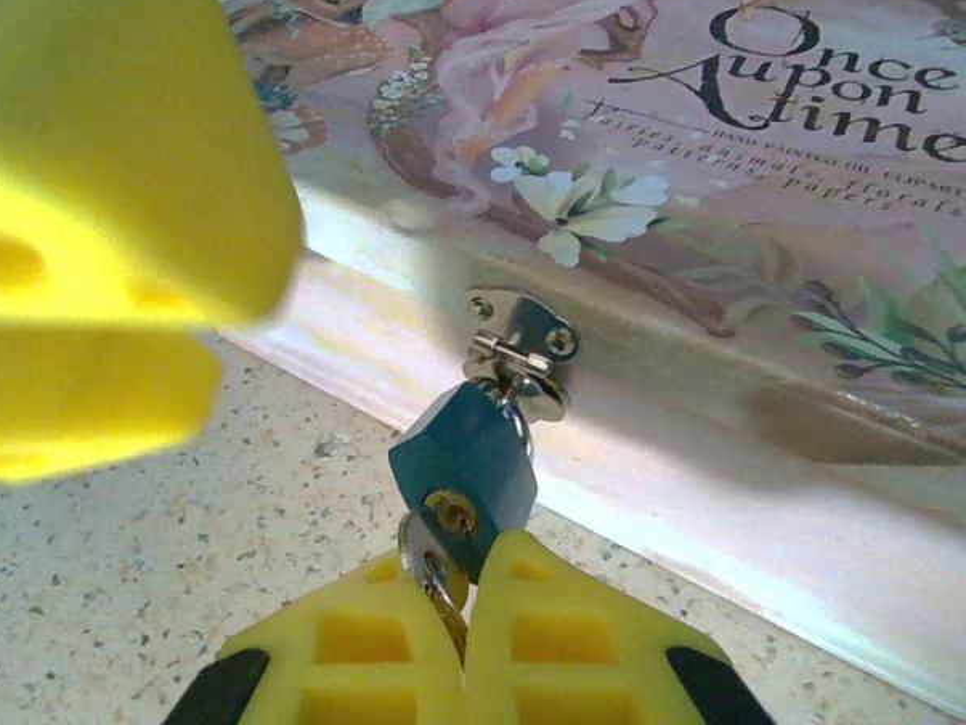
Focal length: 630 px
Prompt: To reach the pink illustrated tin at pixel column 694, row 133, which way would the key at pixel column 424, row 562 need to slide across the image, right or left?
Response: right

Prompt: Pretend the robot grabs the little metal hasp at pixel column 520, row 339 and brings it to the pink illustrated tin at pixel column 694, row 133. Does the gripper carry it left or right in the frame?
Response: right

Prompt: camera frame: the location of the padlock at pixel column 461, row 451 relative to the pink illustrated tin at pixel column 694, row 133, as left/right, up/down, forward/back distances? Answer in centimeters. No need to be exact.
Response: 5 left, 6 down and 3 back

Prompt: In this wrist-camera image, is the key at pixel column 424, row 562 farther from the camera than the pink illustrated tin at pixel column 694, row 133 or closer to it?
Response: closer

Prompt: Tell me if the padlock at pixel column 461, row 451 is up or down from the key at pixel column 424, row 562 in this photo.
Response: up

Prompt: For the gripper to avoid the little metal hasp at pixel column 520, row 339, is the correct image-space direction down or up?
Response: down

